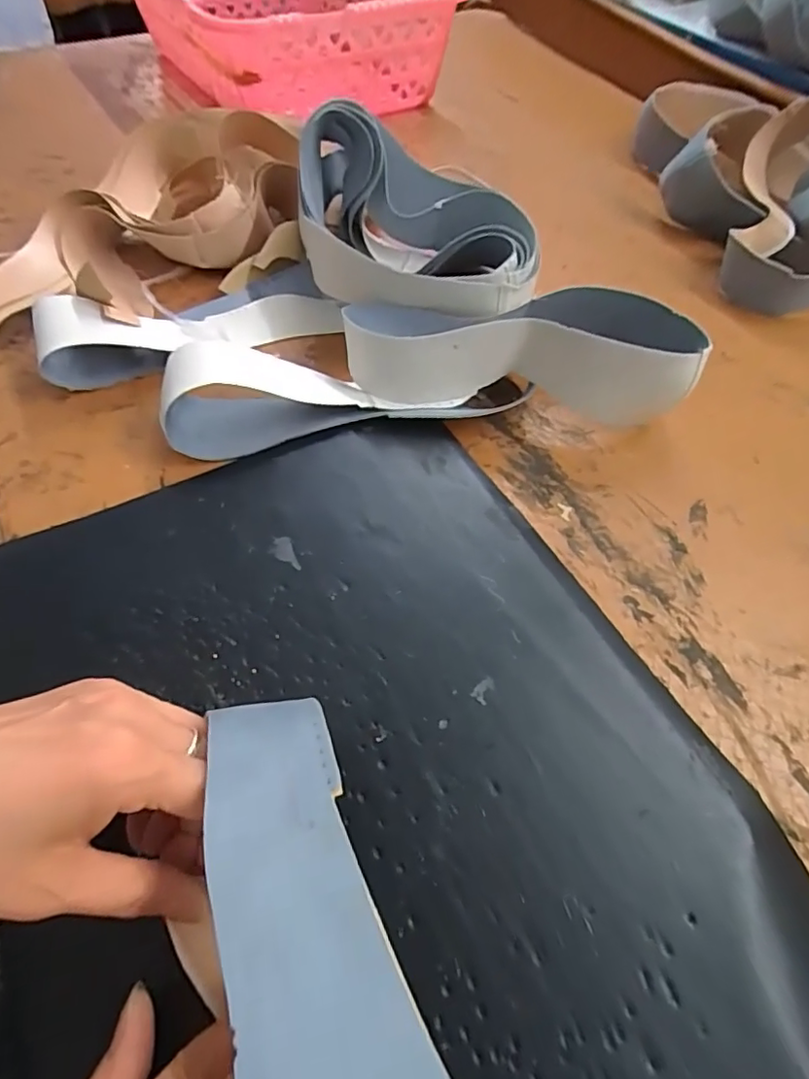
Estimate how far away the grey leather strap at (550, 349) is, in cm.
40.4
